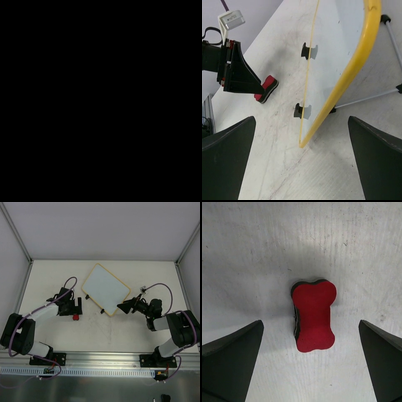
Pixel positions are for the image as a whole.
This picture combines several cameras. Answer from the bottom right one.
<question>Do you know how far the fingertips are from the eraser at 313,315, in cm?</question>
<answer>0.8 centimeters</answer>
